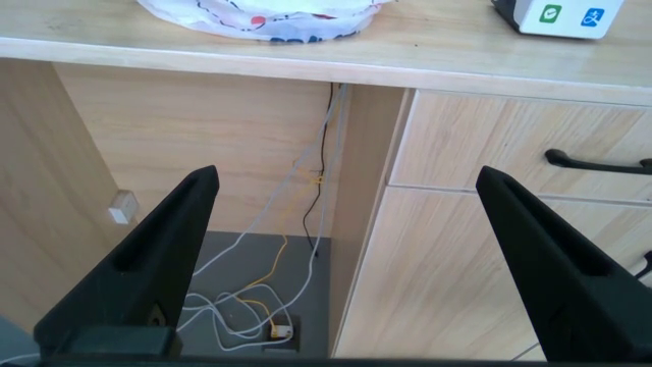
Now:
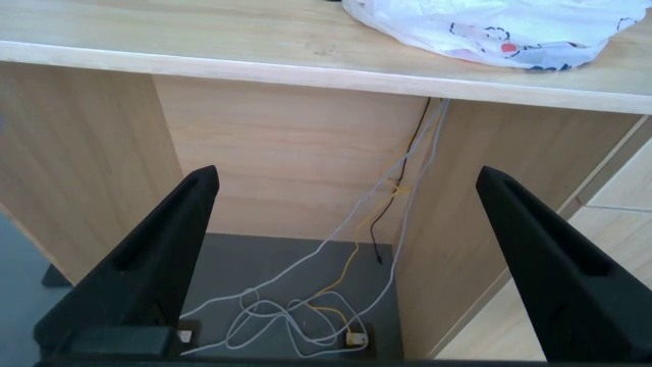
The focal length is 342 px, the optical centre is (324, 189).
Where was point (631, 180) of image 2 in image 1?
[416, 157]
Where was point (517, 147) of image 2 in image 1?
[368, 130]
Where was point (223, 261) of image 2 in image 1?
hidden
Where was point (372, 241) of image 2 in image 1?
[305, 234]
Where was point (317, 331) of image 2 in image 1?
[242, 324]
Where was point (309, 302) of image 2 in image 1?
[238, 295]
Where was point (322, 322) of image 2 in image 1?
[249, 315]
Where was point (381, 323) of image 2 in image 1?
[308, 316]
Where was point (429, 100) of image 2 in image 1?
[333, 89]
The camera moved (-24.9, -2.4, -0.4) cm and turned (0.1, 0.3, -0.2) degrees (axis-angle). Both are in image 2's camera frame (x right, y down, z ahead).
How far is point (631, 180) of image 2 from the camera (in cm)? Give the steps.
Match in image 1: (416, 157)
Lens distortion: small
Corrected for the turn = (416, 157) rotated by (-0.1, -0.3, 0.2) degrees = (414, 158)
Parallax in x = 414 - 631 = -217 px
Pixels from centre = 414 - 324 = 90 px
Depth = (focal length × move right - pixels from centre × move ahead) / parallax = (342 × (-24.9) - 90 × (-0.4)) / (-217) = (-8515.8 - (-36)) / (-217) = -8479.8 / (-217) = 39.1 cm
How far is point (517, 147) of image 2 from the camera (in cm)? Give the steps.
Match in image 1: (368, 130)
Lens distortion: small
Corrected for the turn = (368, 130) rotated by (-0.1, -0.3, 0.2) degrees = (366, 131)
Parallax in x = 366 - 517 = -151 px
Pixels from centre = 366 - 324 = 42 px
Depth = (focal length × move right - pixels from centre × move ahead) / parallax = (342 × (-24.9) - 42 × (-0.4)) / (-151) = (-8515.8 - (-16.8)) / (-151) = -8499 / (-151) = 56.3 cm
